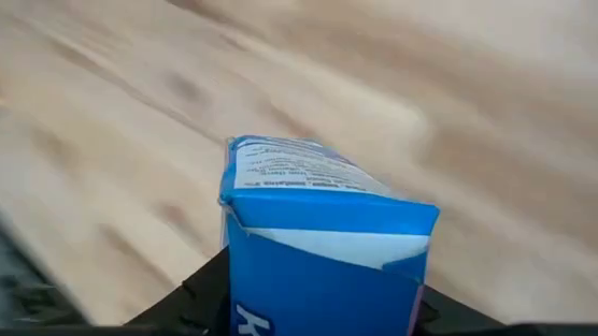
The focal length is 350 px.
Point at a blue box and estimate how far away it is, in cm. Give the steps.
Pixel: (326, 237)
Edges: (230, 261), (426, 261)
Span in pixels = 426 - 230 = 196 px
Real span: about 3.5 cm
Distance = focal length * real span / span in pixels = 350 * 3.5 / 196 = 6.2 cm
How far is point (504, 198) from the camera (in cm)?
21.3
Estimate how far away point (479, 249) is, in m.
0.217
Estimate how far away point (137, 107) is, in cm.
35.1
